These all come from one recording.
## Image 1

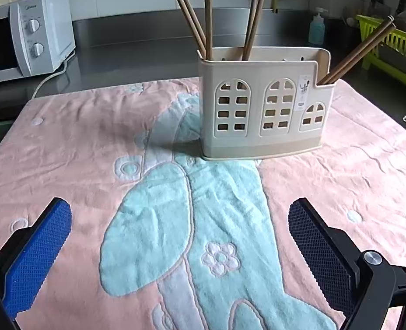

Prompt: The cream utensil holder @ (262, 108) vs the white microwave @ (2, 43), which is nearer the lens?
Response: the cream utensil holder

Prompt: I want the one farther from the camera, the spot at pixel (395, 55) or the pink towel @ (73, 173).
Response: the spot at pixel (395, 55)

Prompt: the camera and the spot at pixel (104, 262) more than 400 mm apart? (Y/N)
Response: N

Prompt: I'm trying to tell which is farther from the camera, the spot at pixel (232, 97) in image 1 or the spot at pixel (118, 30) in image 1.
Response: the spot at pixel (118, 30) in image 1

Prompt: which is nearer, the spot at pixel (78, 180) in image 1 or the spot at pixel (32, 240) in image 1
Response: the spot at pixel (32, 240) in image 1

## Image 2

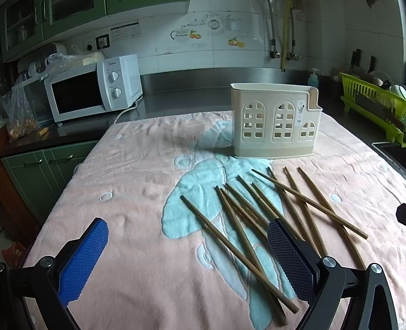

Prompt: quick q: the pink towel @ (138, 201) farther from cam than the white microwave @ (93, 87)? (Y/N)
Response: N

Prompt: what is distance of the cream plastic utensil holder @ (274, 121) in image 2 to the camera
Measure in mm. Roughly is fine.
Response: ~353 mm

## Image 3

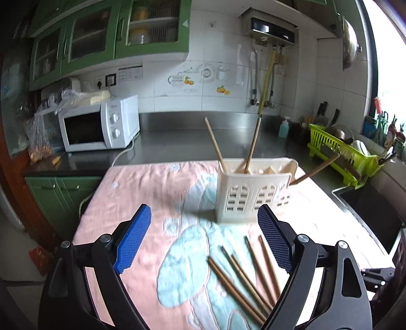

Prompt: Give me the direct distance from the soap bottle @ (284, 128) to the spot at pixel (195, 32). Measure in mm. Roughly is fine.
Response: ~913 mm

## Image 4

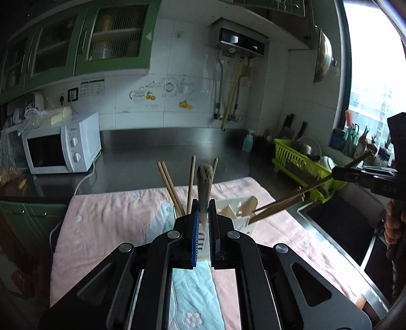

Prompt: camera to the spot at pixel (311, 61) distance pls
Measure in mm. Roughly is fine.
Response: ~738 mm

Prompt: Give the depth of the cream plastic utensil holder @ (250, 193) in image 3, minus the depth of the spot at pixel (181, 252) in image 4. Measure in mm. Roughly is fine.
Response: 228 mm

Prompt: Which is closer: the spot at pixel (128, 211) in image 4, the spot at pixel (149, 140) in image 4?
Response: the spot at pixel (128, 211) in image 4

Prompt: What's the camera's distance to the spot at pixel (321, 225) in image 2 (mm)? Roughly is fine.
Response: ~243 mm

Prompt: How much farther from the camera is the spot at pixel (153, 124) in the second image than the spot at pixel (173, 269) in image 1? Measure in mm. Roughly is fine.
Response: 347 mm

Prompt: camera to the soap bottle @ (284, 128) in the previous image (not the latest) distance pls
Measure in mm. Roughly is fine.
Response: ~1013 mm

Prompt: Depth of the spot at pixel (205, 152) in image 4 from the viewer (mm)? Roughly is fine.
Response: ~1003 mm

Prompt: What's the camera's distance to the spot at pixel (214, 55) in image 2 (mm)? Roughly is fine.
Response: ~1035 mm

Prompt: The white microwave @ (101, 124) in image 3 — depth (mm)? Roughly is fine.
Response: ~617 mm

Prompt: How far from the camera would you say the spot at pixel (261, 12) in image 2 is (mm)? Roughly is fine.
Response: ~885 mm

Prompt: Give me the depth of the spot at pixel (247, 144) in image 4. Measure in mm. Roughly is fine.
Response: ~1108 mm

